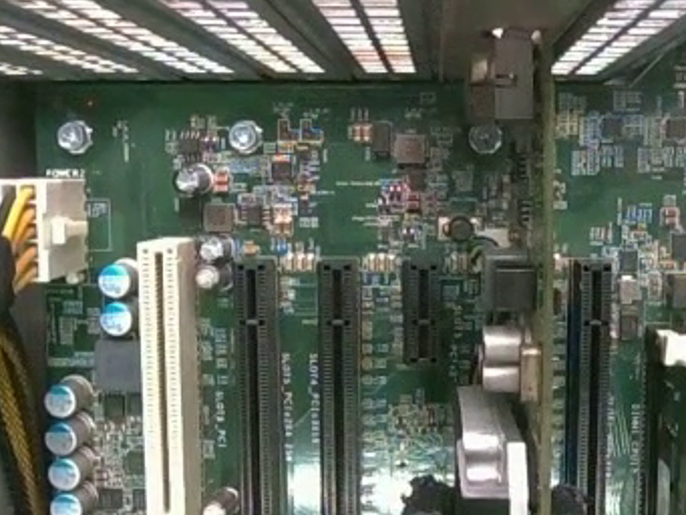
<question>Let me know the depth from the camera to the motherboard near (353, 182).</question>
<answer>196 mm</answer>
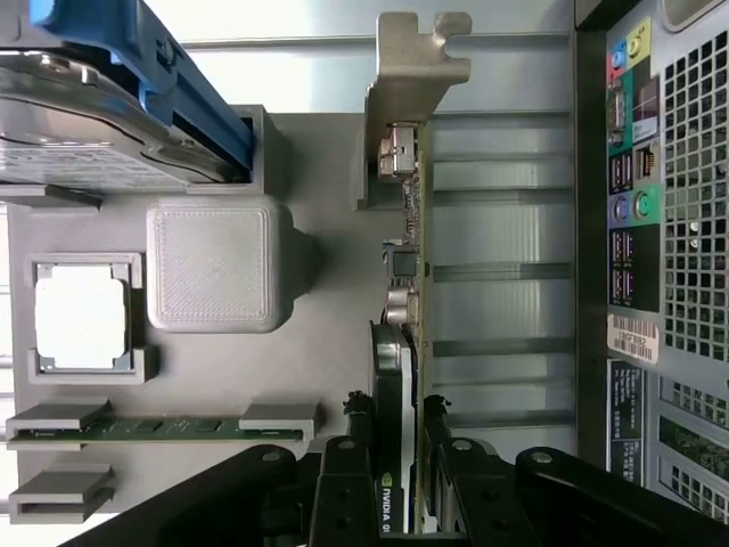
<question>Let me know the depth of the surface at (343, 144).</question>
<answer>228 mm</answer>
